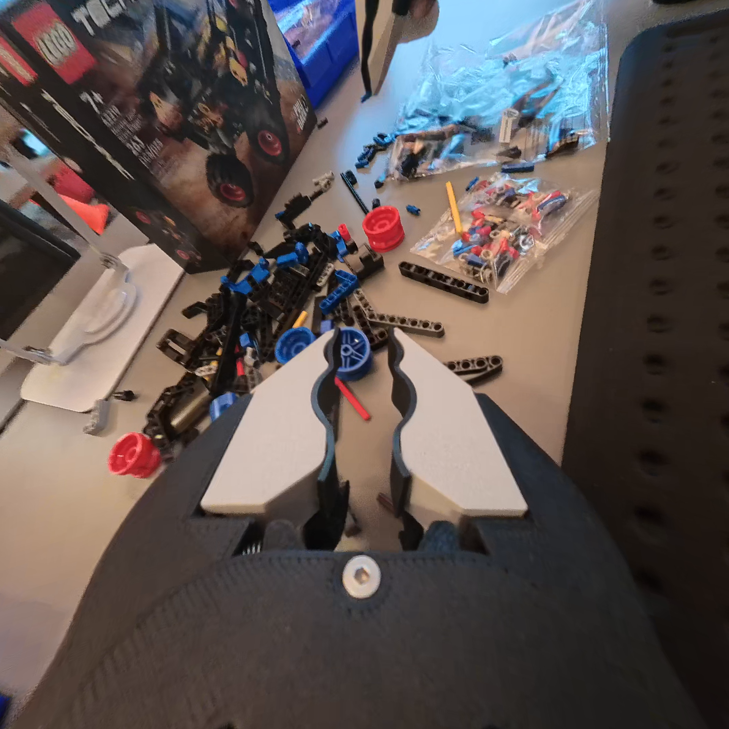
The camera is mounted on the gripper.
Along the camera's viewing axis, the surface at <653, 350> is 13.6 centimeters out.
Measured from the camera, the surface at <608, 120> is 22.8 centimeters away.
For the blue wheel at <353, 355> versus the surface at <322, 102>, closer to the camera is the blue wheel at <353, 355>.
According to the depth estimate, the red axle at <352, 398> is 19.5 centimeters from the camera.
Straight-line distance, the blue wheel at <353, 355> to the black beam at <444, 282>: 8.2 centimeters.
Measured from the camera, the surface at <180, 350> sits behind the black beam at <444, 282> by 7.3 centimeters.
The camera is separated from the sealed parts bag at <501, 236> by 21.0 centimeters.
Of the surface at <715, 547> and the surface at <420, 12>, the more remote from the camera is the surface at <420, 12>.
